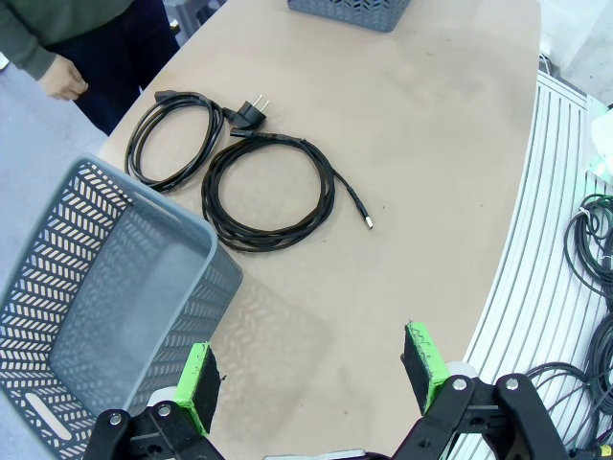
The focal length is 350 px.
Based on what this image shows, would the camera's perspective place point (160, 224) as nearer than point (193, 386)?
No

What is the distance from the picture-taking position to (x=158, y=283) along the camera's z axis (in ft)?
1.336

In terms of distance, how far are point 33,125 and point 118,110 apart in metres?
1.509

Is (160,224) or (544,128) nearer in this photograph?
(160,224)

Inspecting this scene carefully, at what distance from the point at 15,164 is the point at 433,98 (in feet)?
7.457

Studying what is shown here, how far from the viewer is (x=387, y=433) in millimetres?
339

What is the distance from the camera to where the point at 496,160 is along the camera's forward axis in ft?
1.386

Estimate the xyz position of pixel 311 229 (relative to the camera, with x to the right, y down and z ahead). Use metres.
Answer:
(0.007, -0.006, 0.403)

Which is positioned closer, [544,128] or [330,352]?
[330,352]

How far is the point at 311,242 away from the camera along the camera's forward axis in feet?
1.344

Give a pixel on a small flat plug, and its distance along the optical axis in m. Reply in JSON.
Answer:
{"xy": [369, 221], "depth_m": 0.400}

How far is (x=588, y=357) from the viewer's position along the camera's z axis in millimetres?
455

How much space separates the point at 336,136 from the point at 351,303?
0.716ft

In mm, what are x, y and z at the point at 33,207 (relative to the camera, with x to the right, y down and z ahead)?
(-1470, -148, 1457)

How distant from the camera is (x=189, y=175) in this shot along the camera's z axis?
17.80 inches

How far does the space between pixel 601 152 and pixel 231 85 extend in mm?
770

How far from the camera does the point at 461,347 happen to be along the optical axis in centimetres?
35.9

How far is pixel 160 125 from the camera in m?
0.484
